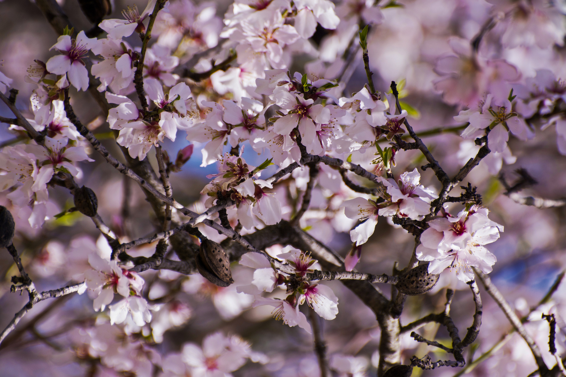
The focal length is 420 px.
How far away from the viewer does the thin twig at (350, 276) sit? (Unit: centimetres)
24.8
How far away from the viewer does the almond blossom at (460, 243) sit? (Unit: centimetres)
22.4
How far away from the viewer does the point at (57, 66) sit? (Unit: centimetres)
26.5
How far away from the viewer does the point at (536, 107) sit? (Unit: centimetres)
36.8
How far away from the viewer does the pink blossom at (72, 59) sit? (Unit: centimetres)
27.3
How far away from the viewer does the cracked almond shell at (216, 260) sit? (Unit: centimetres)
23.9
